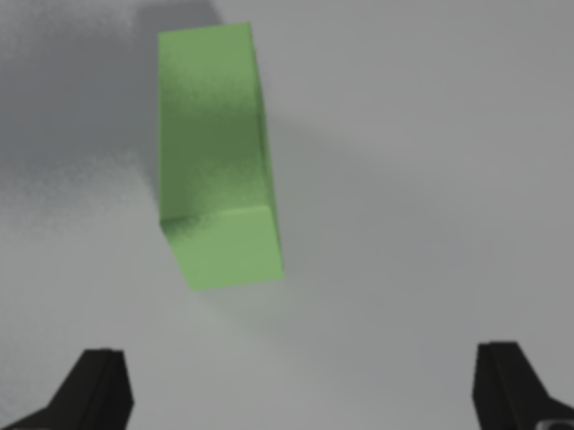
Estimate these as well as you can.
By my estimate, the block at pixel (215, 158) is 26.9 centimetres from the camera.
By my estimate, point (427, 25) is 38.2 centimetres from the camera.
By my estimate, point (393, 31) is 38.2 centimetres from the camera.
By my estimate, point (353, 4) is 39.6 centimetres from the camera.
By my estimate, point (242, 56) is 29.8 centimetres from the camera.
By my estimate, point (343, 247) is 31.1 centimetres from the camera.
In this photo, of point (351, 347) and point (379, 64), the one closer to the camera is point (351, 347).
